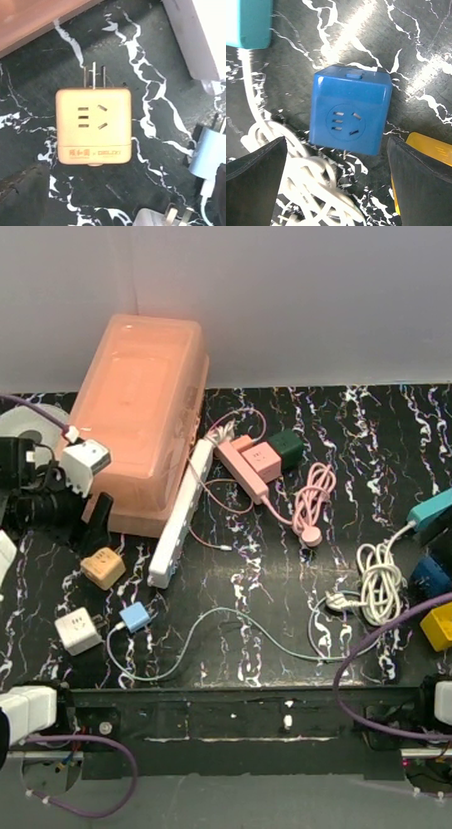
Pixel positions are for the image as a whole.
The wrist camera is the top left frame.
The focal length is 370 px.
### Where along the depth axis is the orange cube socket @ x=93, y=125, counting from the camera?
Somewhere near 276 millimeters.

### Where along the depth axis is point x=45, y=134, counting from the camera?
Somewhere near 336 millimeters.

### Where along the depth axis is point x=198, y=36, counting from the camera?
Somewhere near 261 millimeters.

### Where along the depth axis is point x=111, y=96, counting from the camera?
Somewhere near 275 millimeters.

